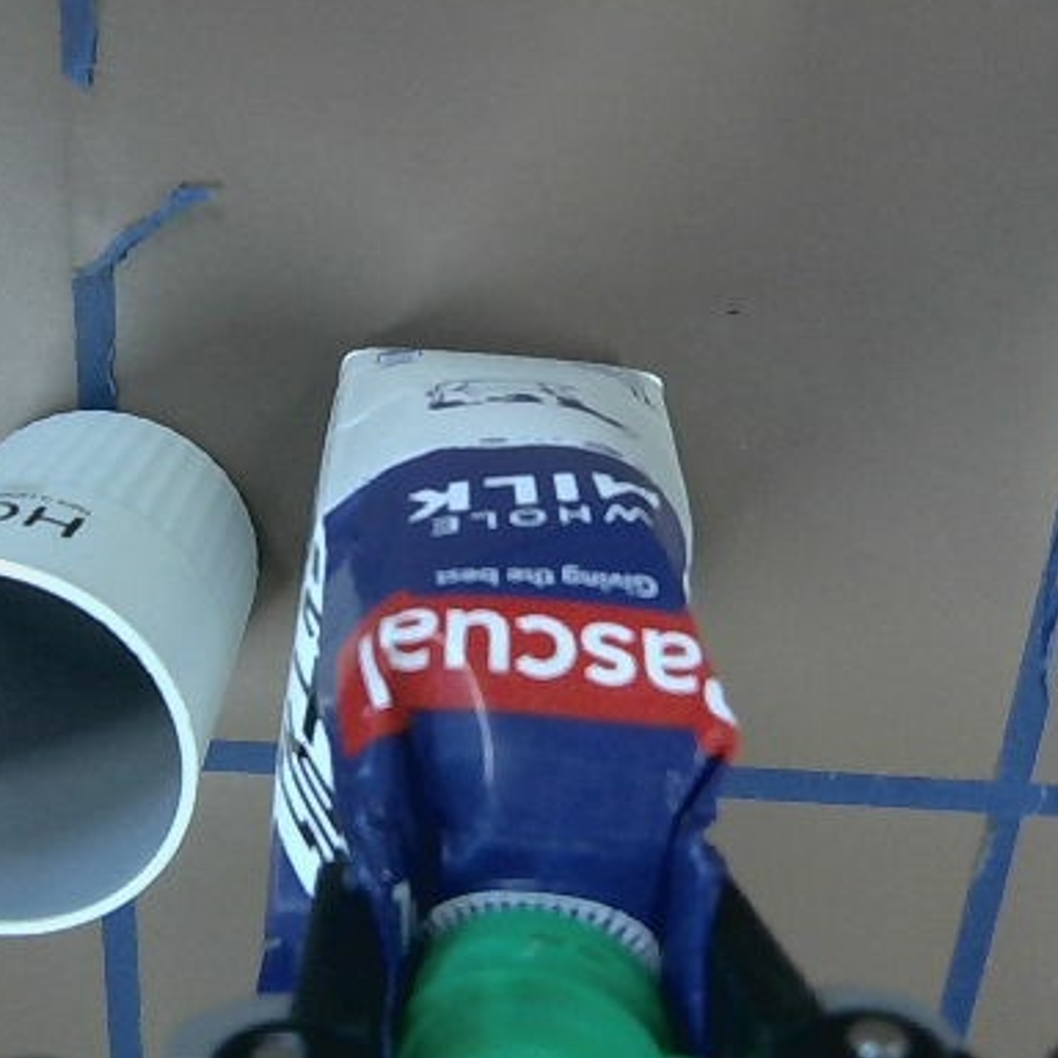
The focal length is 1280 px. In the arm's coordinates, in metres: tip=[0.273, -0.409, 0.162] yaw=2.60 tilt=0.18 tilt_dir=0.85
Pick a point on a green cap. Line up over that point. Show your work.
Green cap: pixel (530, 1029)
Where the gripper would land: (524, 932)
Gap right in the image ≈ 0.000 m
Gap up in the image ≈ 0.007 m (measured in the arm's xy plane; from this camera angle, the point appears below the landing spot)
Image right, in the arm's axes = (cos(yaw), sin(yaw)) = (cos(2.60), sin(2.60)) = (-0.857, 0.516)
Image up, in the arm's axes = (-sin(yaw), cos(yaw)) = (-0.516, -0.857)
Move = gap right × image right + gap up × image up = 0.000 × (-0.857, 0.516) + 0.007 × (-0.516, -0.857) = (-0.004, -0.006) m
New position = tip + move = (0.273, -0.409) + (-0.004, -0.006) = (0.269, -0.415) m
Distance to move = √((-0.004)² + (-0.006)²) = 0.007 m
Lined up to begin with (within 0.02 m)? 0.007 < 0.02, so yes
